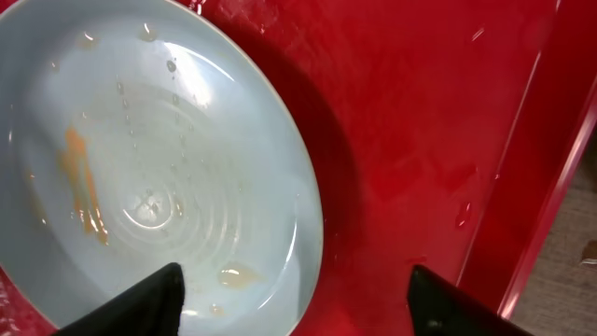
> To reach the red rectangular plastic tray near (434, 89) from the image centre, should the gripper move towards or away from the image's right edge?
towards
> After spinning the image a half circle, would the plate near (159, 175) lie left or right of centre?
right
